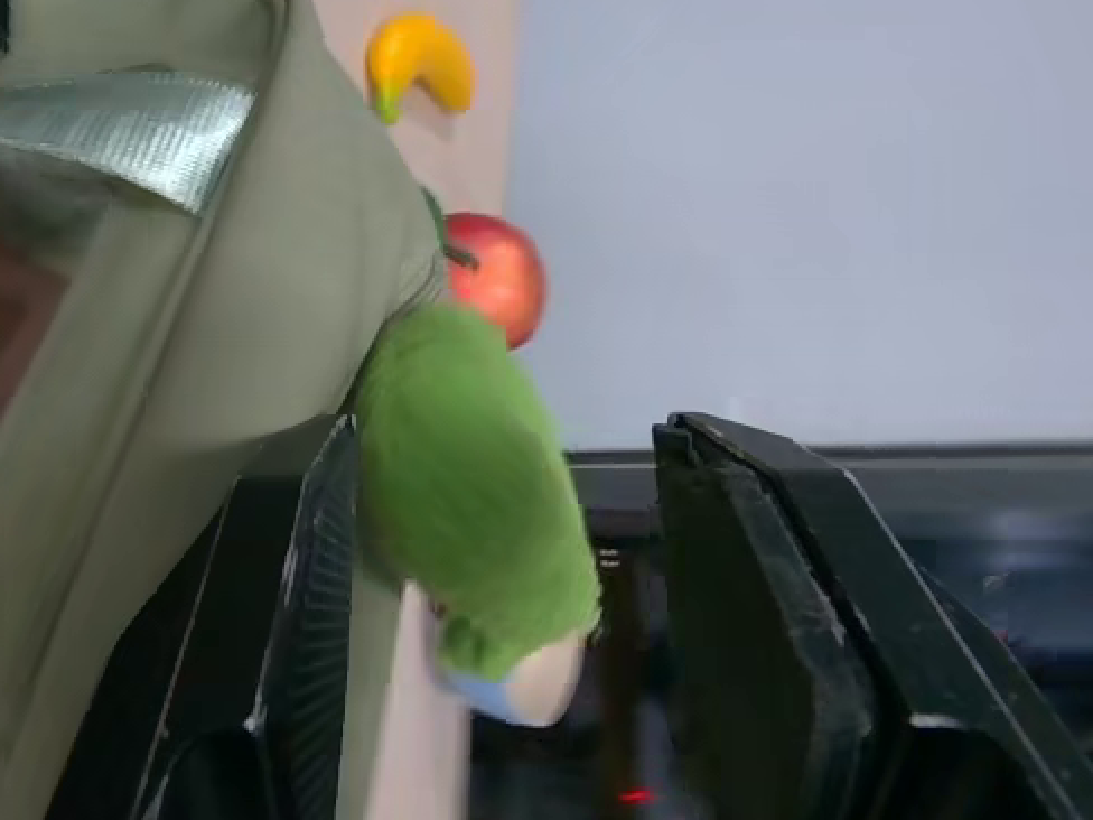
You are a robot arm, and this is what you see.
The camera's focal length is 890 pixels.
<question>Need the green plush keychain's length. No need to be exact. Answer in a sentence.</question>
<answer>The actual length of the green plush keychain is close to 5cm.</answer>
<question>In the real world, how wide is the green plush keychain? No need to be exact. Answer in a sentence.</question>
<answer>Measured across, the green plush keychain comes to 3cm.</answer>
